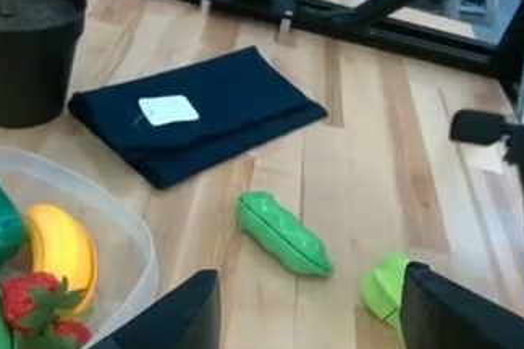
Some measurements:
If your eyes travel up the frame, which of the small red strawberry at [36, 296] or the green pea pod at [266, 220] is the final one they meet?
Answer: the green pea pod
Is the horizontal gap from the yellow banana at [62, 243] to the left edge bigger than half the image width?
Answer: no
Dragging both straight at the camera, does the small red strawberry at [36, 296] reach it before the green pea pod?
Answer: yes
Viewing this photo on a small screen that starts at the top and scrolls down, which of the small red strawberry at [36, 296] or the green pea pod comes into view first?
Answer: the green pea pod
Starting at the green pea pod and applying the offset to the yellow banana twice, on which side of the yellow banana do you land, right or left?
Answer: left
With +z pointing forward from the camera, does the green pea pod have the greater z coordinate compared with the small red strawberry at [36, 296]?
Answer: yes
